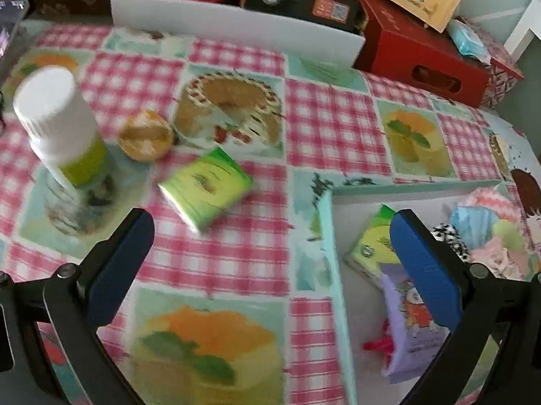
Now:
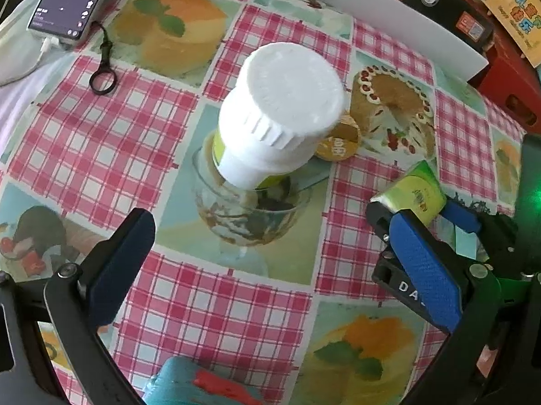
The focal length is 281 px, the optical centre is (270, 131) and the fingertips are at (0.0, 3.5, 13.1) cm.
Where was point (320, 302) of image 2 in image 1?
[139, 289]
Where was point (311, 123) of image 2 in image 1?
[43, 110]
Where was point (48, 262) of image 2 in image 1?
out of view
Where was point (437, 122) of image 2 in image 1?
[286, 108]
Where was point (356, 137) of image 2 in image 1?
[164, 135]
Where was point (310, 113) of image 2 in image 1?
[44, 105]
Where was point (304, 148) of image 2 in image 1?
[57, 134]
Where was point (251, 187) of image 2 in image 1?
[73, 187]
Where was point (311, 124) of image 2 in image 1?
[43, 110]
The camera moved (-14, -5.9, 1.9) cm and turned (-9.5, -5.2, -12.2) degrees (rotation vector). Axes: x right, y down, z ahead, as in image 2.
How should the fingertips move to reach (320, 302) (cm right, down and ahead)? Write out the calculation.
Match in image 1: (139, 289)
Lens distortion: too large to triangulate
Depth ≈ 17.6 cm
Right of the camera ≈ 3.7 cm
Down from the camera ≈ 12.6 cm
From the fingertips = (right, down, depth) − fingertips = (3.7, 12.6, 17.6) − (0.0, 3.5, 13.1) = (3.7, 9.1, 4.5) cm
Between the fingers? no
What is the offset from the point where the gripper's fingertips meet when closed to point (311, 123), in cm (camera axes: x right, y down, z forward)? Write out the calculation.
Match in image 1: (43, 110)
Lens distortion: too large to triangulate
Depth ≈ 11.8 cm
Right of the camera = (x − centre x) × depth ÷ focal length = (311 − 270) × 11.8 ÷ 281 = 1.7 cm
Down from the camera = (y − centre y) × depth ÷ focal length = (123 − 131) × 11.8 ÷ 281 = -0.3 cm
From the fingertips = (right, down, depth) − fingertips = (1.7, -0.3, 11.8) − (0.0, 3.5, 13.1) = (1.7, -3.8, -1.3) cm
Between the fingers? no
